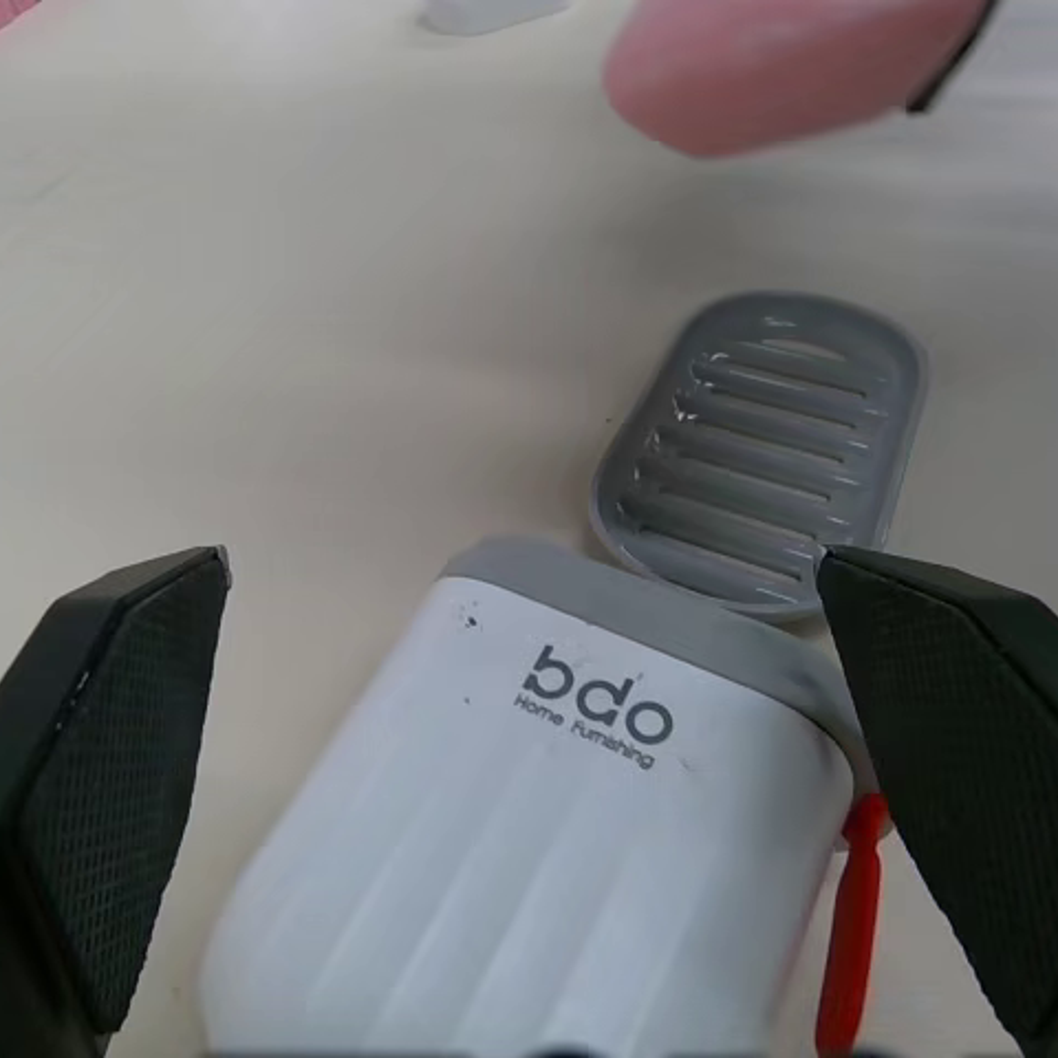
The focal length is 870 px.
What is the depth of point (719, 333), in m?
0.210
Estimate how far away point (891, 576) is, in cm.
8.9
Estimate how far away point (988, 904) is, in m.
0.072
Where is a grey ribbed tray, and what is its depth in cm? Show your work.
Location: (761, 455)
Edge pixels: (643, 399), (895, 498)
Size in pixels = √((895 - 643)² + (498 - 399)²) = 271 px
Actual size ≈ 5.6 cm
Depth = focal length · actual size / size in pixels = 870 · 5.6 / 271 = 18.0 cm
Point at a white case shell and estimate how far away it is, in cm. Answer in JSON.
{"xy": [534, 814], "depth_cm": 10.3}
